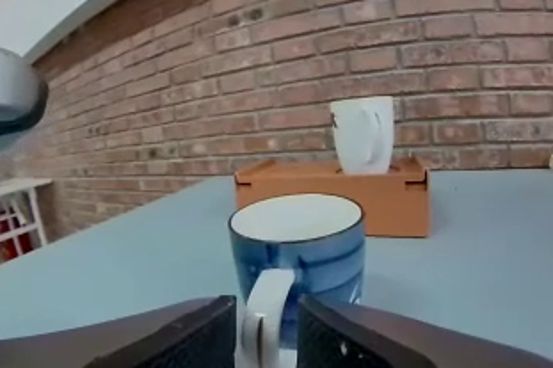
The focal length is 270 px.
How wide is the white mug where the fingers would close on it? [centimeters] 6.9 cm
How far does the white mug at column 363, row 134 sit from the brown box at column 397, row 203? [centimeters] 8.4 cm
